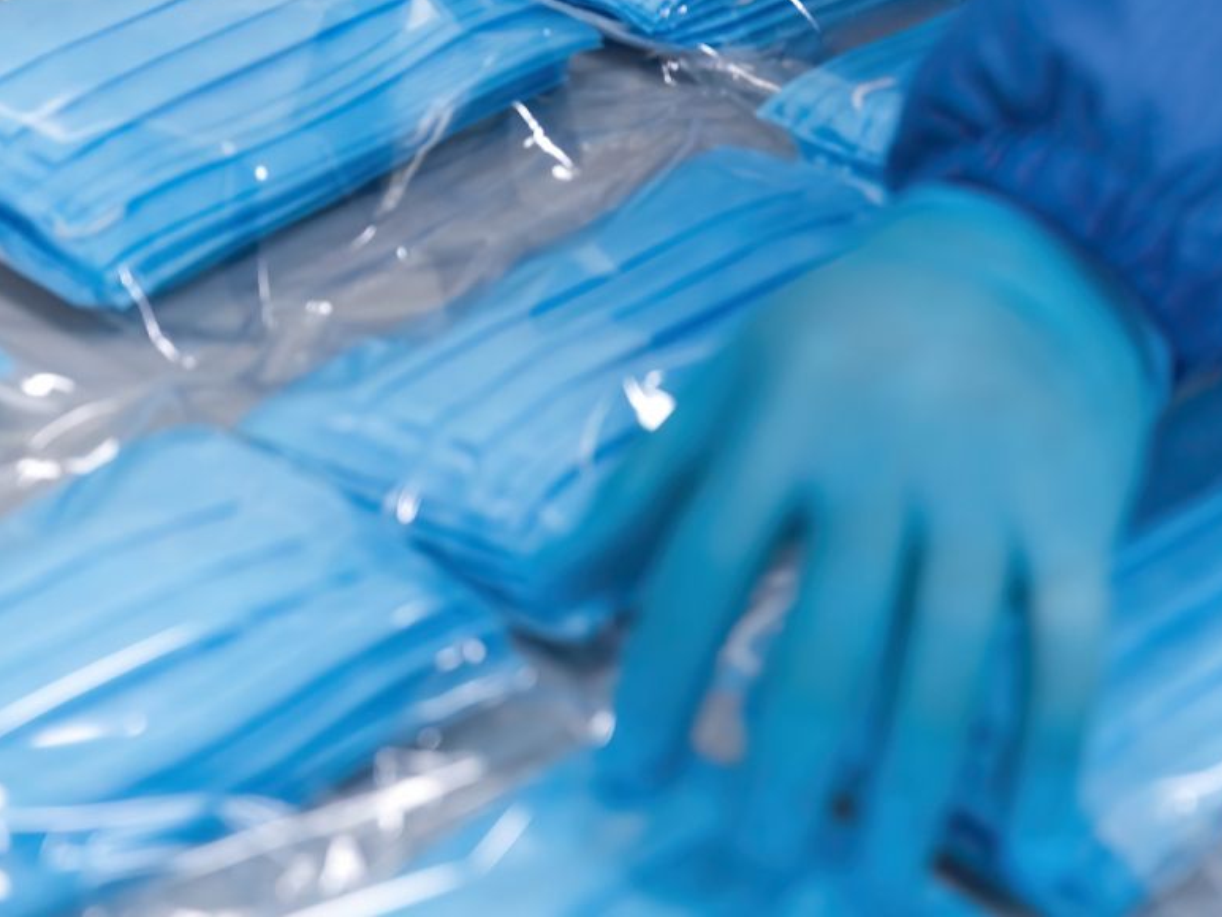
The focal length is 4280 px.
Could you tell me whether the blue latex glove at 891,528 would fit into a gap 22 cm wide? Yes or no? -> yes
